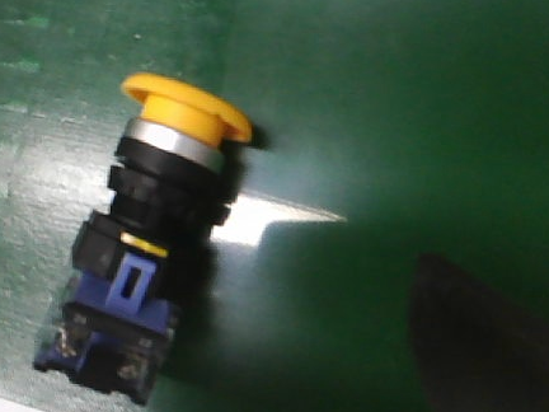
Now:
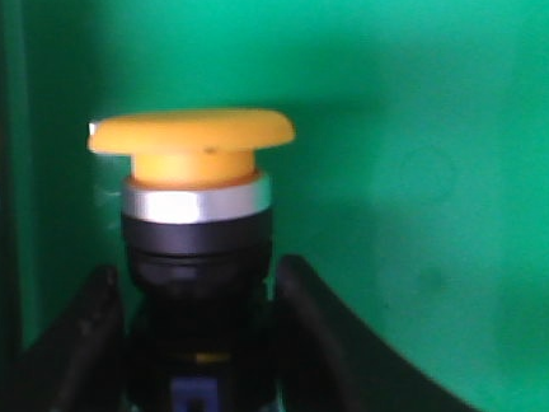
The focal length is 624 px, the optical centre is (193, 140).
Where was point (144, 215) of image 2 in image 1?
moved
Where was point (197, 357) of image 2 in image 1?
moved
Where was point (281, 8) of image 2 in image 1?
out of view
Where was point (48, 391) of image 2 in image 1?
on the gripper
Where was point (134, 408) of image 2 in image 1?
on the gripper
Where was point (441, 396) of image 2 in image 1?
on the gripper
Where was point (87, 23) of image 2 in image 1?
out of view
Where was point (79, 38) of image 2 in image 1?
out of view
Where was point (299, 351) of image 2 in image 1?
on the gripper
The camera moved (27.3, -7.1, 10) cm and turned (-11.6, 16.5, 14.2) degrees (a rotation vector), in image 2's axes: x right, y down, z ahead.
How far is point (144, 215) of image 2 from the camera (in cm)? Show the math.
Same point in image 1: it moved, so can't triangulate
Depth ≈ 9.8 cm
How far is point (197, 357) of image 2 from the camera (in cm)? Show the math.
Same point in image 1: it moved, so can't triangulate
Depth ≈ 9.4 cm
